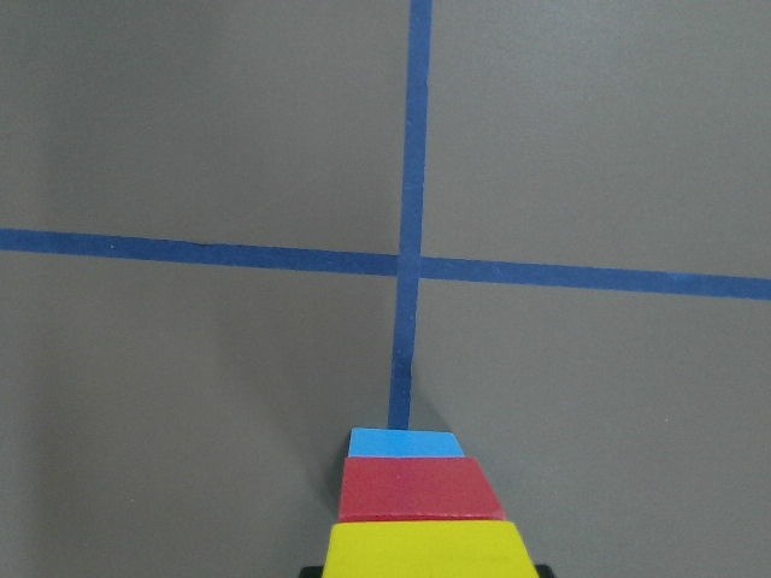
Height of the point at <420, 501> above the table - 0.090 meters
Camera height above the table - 0.262 meters
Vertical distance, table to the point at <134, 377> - 0.000 meters
